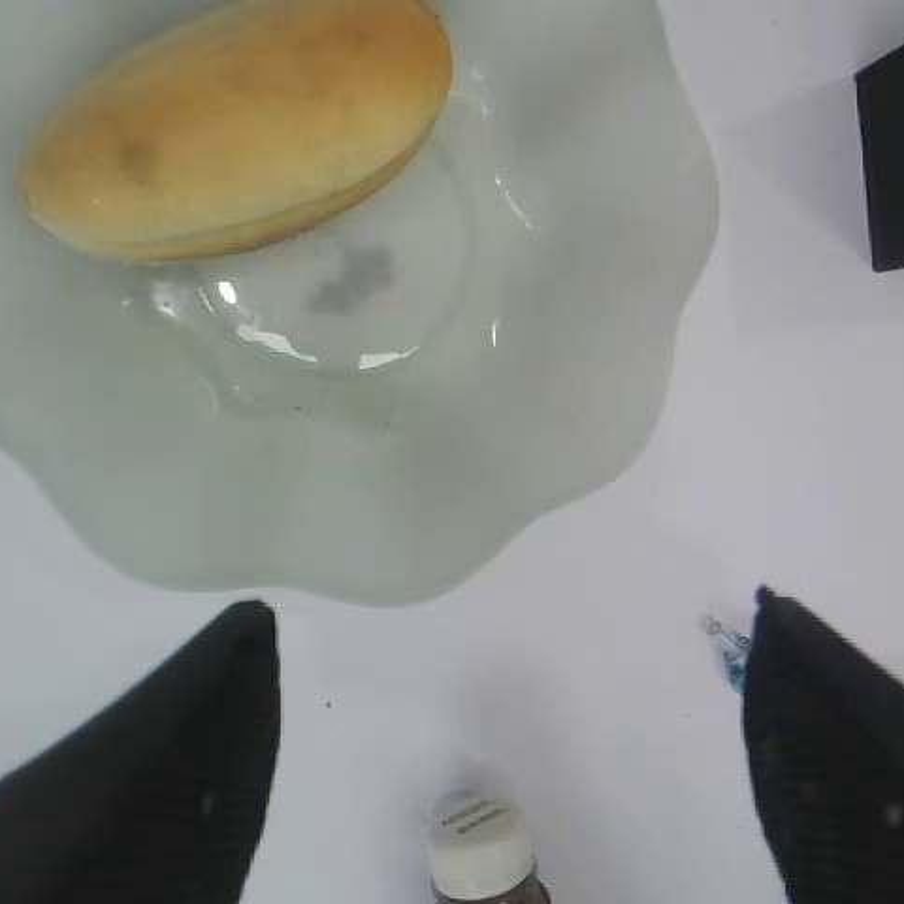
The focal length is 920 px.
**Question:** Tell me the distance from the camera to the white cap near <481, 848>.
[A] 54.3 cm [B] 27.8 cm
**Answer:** B

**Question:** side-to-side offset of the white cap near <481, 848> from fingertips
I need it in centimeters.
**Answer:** left 0.8 cm

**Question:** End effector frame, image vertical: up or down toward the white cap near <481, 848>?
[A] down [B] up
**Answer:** A

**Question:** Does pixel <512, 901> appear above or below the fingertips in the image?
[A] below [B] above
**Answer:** A

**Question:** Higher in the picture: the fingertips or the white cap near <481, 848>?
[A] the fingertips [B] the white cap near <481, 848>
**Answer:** A

